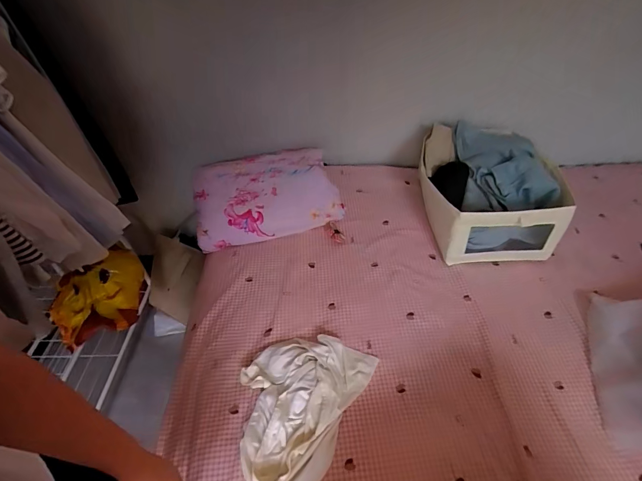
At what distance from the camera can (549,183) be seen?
84.9 cm

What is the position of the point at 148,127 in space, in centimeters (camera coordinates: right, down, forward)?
(-58.7, -38.3, 116.0)

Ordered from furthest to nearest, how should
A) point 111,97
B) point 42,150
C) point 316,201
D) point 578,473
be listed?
point 111,97
point 316,201
point 42,150
point 578,473

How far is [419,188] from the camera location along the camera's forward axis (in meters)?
1.069

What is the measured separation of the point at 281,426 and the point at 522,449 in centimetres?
41.4

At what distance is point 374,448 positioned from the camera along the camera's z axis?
587mm

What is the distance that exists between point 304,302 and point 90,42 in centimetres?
84.3

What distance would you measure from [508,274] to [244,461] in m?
0.714

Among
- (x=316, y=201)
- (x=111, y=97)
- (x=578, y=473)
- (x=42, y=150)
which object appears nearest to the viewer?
(x=578, y=473)

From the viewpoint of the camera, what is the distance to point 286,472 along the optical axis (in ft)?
1.806

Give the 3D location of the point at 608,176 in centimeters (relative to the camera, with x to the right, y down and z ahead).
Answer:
(99.6, -22.3, 118.2)

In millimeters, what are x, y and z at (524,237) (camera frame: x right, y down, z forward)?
(486, -8, 817)

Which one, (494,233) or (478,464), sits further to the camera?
(494,233)

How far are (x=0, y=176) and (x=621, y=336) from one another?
1228mm

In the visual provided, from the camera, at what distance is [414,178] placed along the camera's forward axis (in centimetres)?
110.2

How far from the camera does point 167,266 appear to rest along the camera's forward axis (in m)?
1.311

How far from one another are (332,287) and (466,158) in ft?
1.731

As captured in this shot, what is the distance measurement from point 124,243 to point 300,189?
0.713 m

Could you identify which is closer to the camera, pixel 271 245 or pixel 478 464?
pixel 478 464

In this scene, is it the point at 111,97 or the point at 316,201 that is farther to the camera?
the point at 111,97

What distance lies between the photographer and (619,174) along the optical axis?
1.198 m

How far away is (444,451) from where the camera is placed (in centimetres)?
58.2

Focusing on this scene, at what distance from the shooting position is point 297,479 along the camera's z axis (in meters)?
0.540
